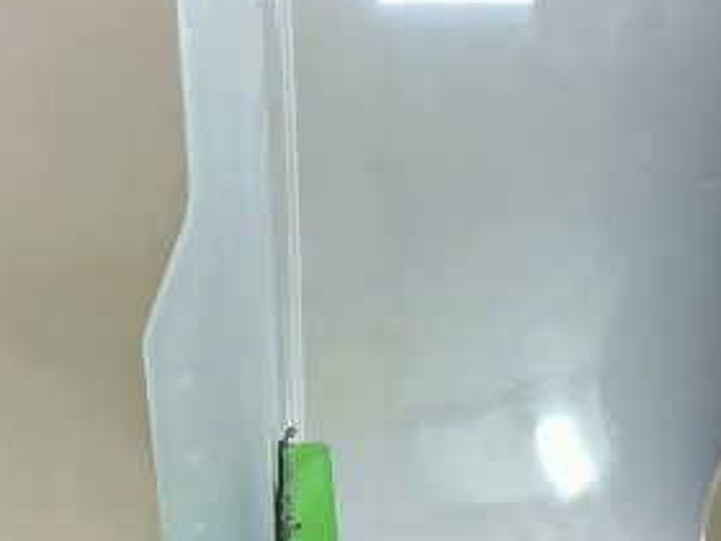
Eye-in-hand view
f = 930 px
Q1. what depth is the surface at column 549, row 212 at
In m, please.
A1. About 0.194m from the camera.

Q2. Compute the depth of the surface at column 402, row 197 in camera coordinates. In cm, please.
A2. It's about 18.9cm away.

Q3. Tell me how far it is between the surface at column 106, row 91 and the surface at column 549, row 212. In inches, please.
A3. I get 3.8in.

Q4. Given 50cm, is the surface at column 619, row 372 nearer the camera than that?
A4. yes

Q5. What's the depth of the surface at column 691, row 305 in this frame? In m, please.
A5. Roughly 0.204m from the viewpoint.

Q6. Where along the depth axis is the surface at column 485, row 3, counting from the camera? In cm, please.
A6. Depth: 17.6cm.

